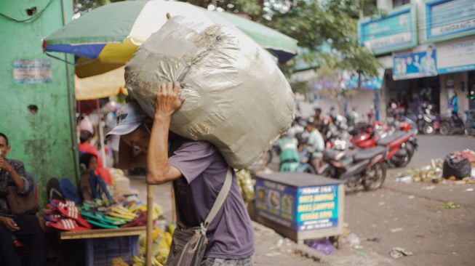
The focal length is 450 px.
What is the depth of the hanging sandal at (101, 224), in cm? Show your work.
Edges: (85, 220), (118, 227)
Physical span ≈ 28.6 cm
Span in the image = √((118 − 85)² + (227 − 220)²) = 34 px
Distance from the camera = focal length × physical span ÷ span in the image = 450 × 28.6 ÷ 34 = 378.5 cm
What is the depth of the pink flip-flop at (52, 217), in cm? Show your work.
Edges: (43, 217), (61, 217)
Physical span ≈ 14.9 cm
Span in the image = 61 − 43 = 18 px
Distance from the camera = focal length × physical span ÷ span in the image = 450 × 14.9 ÷ 18 = 372.5 cm
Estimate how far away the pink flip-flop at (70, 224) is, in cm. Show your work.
Edges: (46, 225), (90, 225)
Physical span ≈ 36.4 cm
Span in the image = 90 − 46 = 44 px
Distance from the camera = focal length × physical span ÷ span in the image = 450 × 36.4 ÷ 44 = 372.3 cm
